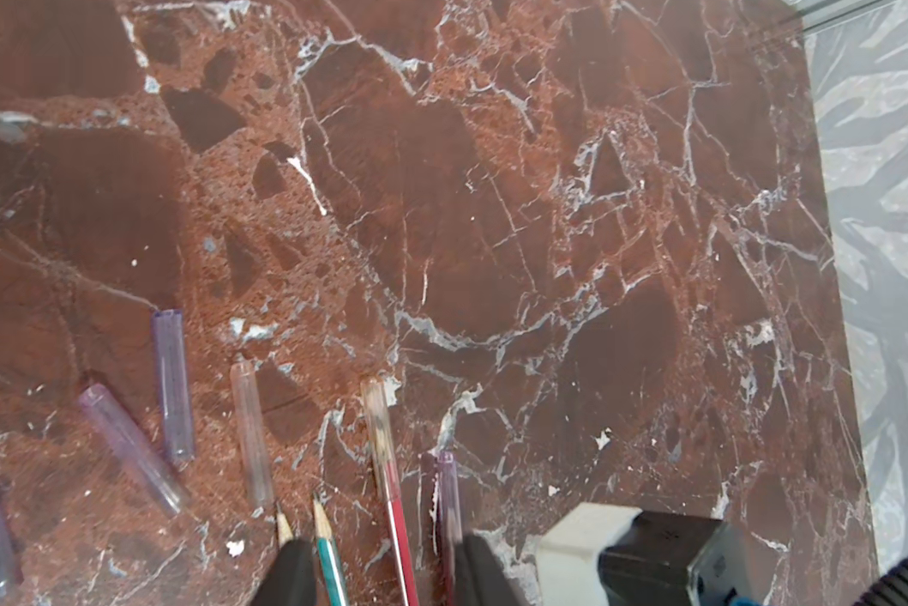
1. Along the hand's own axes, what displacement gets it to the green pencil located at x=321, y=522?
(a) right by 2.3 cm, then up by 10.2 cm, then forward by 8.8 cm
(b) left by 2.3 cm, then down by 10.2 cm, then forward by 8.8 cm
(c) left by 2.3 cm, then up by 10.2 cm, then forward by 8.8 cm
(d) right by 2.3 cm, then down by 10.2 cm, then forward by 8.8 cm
b
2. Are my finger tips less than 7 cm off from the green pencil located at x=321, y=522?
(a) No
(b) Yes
a
